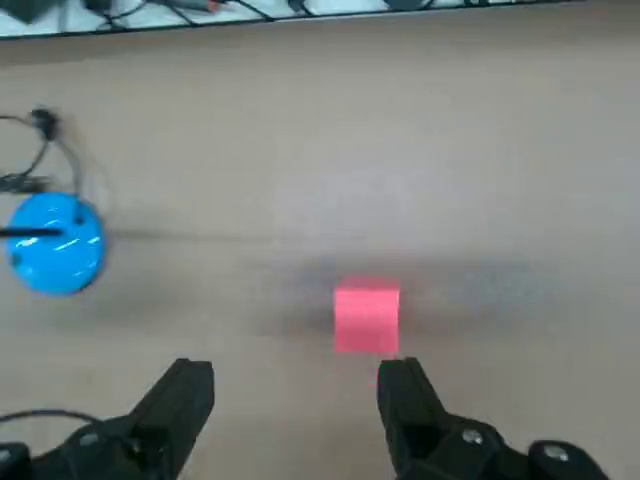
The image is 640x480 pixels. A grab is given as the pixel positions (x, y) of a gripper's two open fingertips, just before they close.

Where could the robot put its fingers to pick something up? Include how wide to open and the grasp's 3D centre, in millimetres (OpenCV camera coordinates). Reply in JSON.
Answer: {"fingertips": [[327, 313], [407, 315]], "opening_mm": 79, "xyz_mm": [44, 70, 386]}

